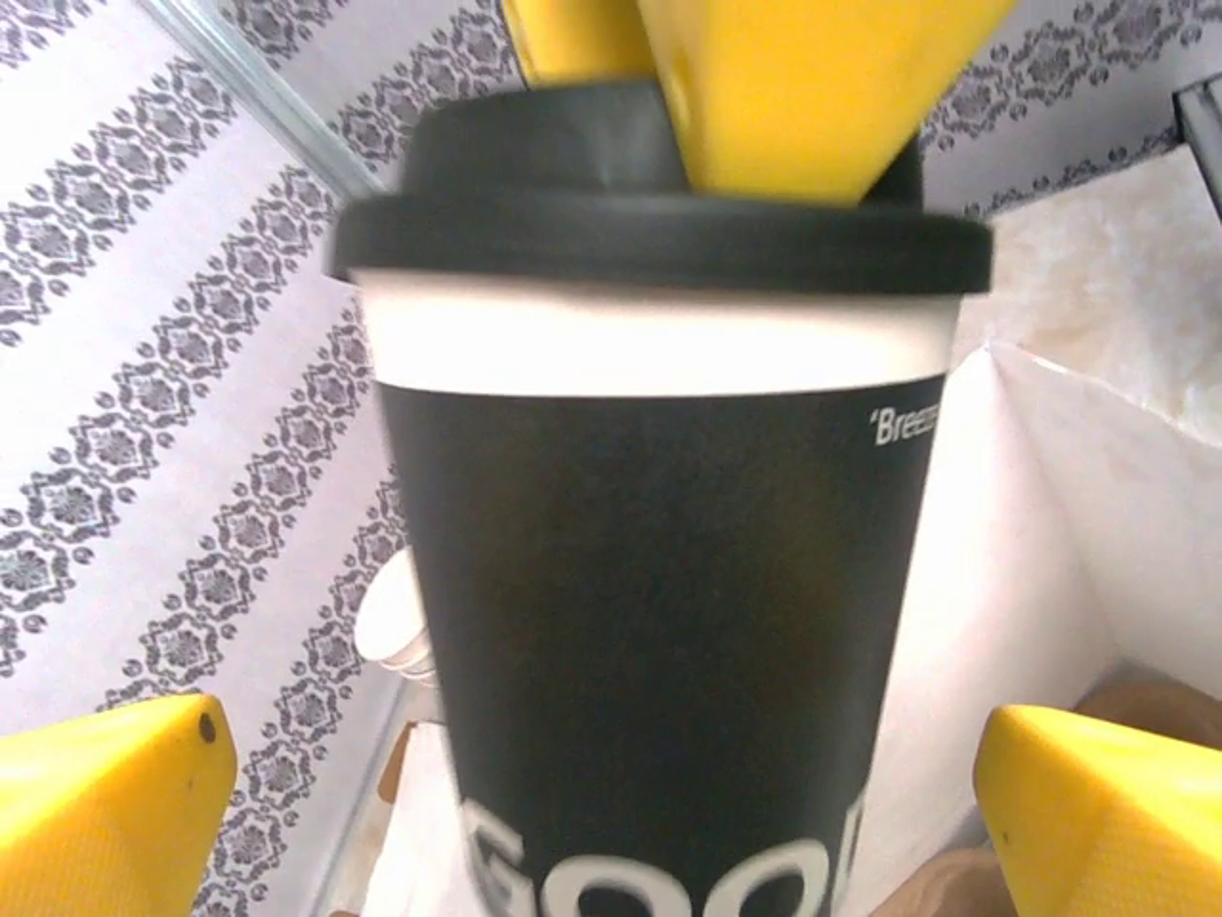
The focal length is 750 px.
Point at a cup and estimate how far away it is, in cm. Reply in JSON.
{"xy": [652, 574], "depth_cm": 8.1}
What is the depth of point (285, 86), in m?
0.786
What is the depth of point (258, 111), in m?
0.792
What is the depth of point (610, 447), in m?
0.077
